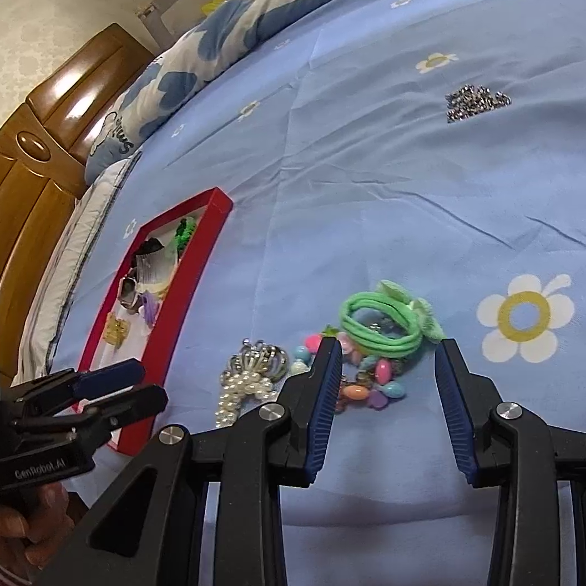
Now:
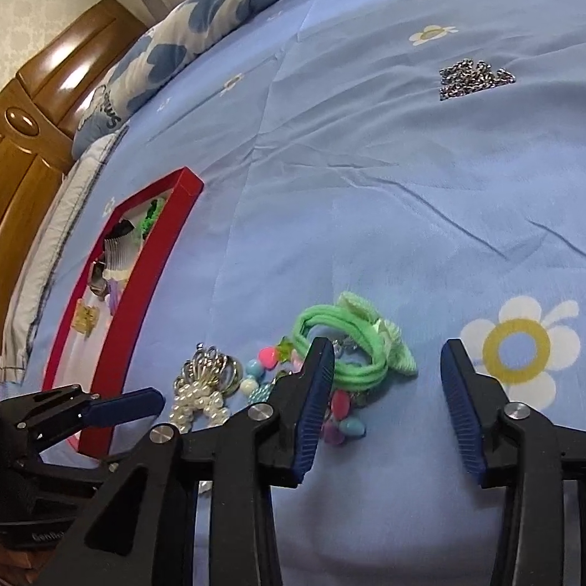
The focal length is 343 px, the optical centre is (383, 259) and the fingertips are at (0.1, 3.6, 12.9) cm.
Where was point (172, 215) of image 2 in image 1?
[206, 231]
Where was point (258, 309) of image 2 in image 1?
[301, 304]
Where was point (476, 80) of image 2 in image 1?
[477, 103]
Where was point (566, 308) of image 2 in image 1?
[561, 280]
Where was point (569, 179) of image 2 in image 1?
[558, 182]
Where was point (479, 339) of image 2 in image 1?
[493, 311]
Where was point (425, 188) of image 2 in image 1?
[441, 197]
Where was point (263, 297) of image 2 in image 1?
[302, 296]
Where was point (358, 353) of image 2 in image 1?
[395, 331]
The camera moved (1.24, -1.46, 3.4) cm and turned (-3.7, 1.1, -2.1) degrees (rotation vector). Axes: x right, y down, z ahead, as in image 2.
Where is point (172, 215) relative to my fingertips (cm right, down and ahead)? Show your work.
Same point in image 1: (206, 231)
Lens distortion: too large to triangulate
Depth by eye ≈ 27.3 cm
Right of the camera ≈ -19.6 cm
Down from the camera ≈ -4.0 cm
Offset = (right, down, depth) − fingertips = (-19.6, -4.0, 27.3) − (0.1, 3.6, 12.9) = (-19.7, -7.6, 14.4) cm
If I closed now, would that point be between the fingertips? no
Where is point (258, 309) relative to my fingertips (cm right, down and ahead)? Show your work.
Same point in image 1: (301, 304)
Lens distortion: too large to triangulate
Depth by eye ≈ 18.7 cm
Right of the camera ≈ -7.2 cm
Down from the camera ≈ 2.9 cm
Offset = (right, down, depth) − fingertips = (-7.2, 2.9, 18.7) − (0.1, 3.6, 12.9) = (-7.3, -0.7, 5.8) cm
If I closed now, would that point be between the fingertips? no
